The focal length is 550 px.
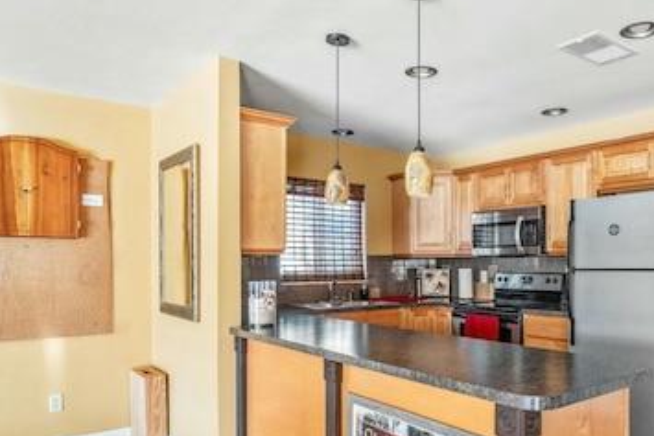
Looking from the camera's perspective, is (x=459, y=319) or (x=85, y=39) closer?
(x=85, y=39)

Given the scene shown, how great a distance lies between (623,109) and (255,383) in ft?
10.7

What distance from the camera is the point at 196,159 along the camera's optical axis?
11.8 feet

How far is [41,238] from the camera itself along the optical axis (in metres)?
4.14

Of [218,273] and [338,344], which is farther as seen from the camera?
[218,273]

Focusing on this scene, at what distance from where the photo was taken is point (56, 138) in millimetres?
4240

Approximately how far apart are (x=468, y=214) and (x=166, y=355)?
9.41 ft

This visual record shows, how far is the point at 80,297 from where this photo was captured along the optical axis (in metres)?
4.21

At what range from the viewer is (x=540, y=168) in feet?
14.7

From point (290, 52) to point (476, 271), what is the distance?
3.10 metres

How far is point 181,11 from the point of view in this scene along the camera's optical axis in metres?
2.86

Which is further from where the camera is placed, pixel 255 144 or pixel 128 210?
pixel 128 210

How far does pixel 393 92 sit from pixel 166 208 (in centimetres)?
175

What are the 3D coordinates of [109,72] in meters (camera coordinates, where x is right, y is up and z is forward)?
(-1.27, 0.86, 3.77)

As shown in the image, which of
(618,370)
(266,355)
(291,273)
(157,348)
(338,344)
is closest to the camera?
(618,370)

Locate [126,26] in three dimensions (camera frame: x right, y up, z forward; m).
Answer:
(-0.95, 0.92, 3.06)

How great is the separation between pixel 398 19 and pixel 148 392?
2.90m

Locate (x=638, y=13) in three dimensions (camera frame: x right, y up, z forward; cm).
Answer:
(147, 97, 250)

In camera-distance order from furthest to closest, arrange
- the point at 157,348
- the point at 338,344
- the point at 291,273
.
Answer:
the point at 291,273, the point at 157,348, the point at 338,344

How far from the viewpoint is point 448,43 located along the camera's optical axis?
9.77 feet

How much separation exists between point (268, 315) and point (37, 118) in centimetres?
215

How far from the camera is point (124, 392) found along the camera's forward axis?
14.1 feet

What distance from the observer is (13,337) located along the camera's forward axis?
4013 millimetres
